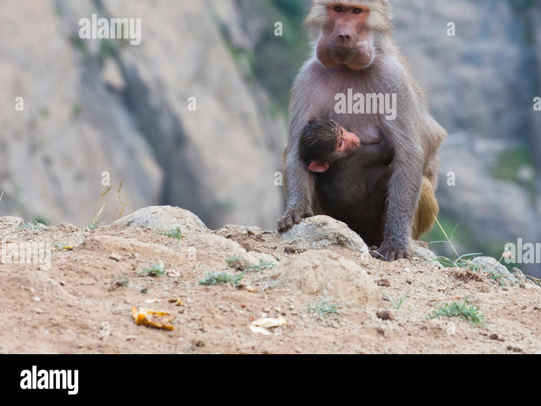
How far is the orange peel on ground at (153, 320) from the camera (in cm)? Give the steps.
Edge pixels: (132, 316), (172, 321)
True span ~ 15.9 cm
Span in pixels = sqrt((172 - 132)**2 + (321 - 316)**2) = 40 px
Focal length ~ 840 px
Distance from the camera = focal length * true span / span in pixels = 840 * 15.9 / 40 = 333.9 cm
